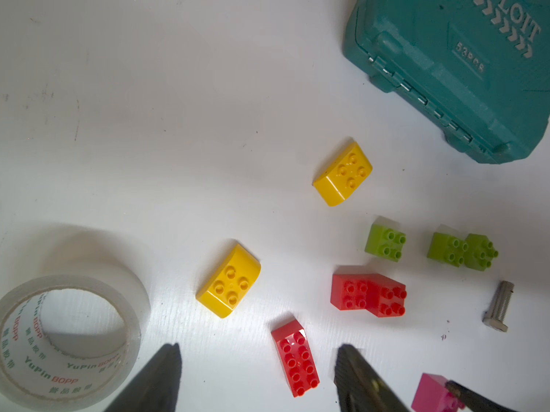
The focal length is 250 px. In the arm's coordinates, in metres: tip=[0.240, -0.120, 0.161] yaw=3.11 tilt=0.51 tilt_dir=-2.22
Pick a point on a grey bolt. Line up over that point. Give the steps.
Grey bolt: at (498, 305)
Where the gripper would land: (211, 265)
Gap right in the picture ≈ 0.387 m
Gap up in the picture ≈ -0.076 m
Picture right, in the arm's axes = (cos(yaw), sin(yaw)) = (cos(3.11), sin(3.11)) = (-1.000, 0.032)
Picture up, in the arm's axes = (-sin(yaw), cos(yaw)) = (-0.032, -1.000)
Move = gap right · picture right + gap up · picture up = 0.387 · (-1.000, 0.032) + (-0.076) · (-0.032, -1.000) = (-0.385, 0.088) m
New position = tip + move = (0.240, -0.120) + (-0.385, 0.088) = (-0.145, -0.032) m
Length of the move = √((-0.385)² + 0.088²) = 0.395 m
Lined up already (within 0.02 m)? 0.395 ≥ 0.02, so no
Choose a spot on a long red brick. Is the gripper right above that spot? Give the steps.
Long red brick: at (296, 362)
Where the gripper would land: (211, 265)
Gap right in the picture ≈ 0.080 m
Gap up in the picture ≈ -0.093 m
Picture right, in the arm's axes = (cos(yaw), sin(yaw)) = (cos(3.11), sin(3.11)) = (-1.000, 0.032)
Picture up, in the arm's axes = (-sin(yaw), cos(yaw)) = (-0.032, -1.000)
Move = gap right · picture right + gap up · picture up = 0.080 · (-1.000, 0.032) + (-0.093) · (-0.032, -1.000) = (-0.077, 0.096) m
New position = tip + move = (0.240, -0.120) + (-0.077, 0.096) = (0.163, -0.024) m
Length of the move = √((-0.077)² + 0.096²) = 0.123 m
Lined up (within 0.02 m)? 0.123 ≥ 0.02, so no
